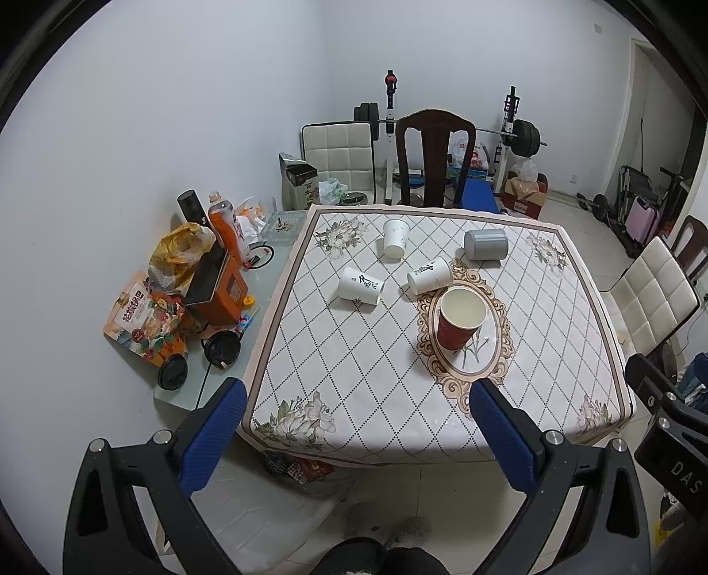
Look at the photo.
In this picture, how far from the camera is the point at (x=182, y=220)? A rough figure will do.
Its depth is about 0.58 metres.

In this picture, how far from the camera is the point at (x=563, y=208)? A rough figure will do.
Its depth is about 2.08 metres.

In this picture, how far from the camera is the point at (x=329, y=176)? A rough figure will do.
Its depth is about 1.44 metres.

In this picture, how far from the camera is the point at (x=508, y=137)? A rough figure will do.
Its depth is about 1.64 metres.

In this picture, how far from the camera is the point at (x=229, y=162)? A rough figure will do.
Its depth is about 0.74 metres.

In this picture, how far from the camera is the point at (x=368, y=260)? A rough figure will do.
Its depth is about 0.68 metres.

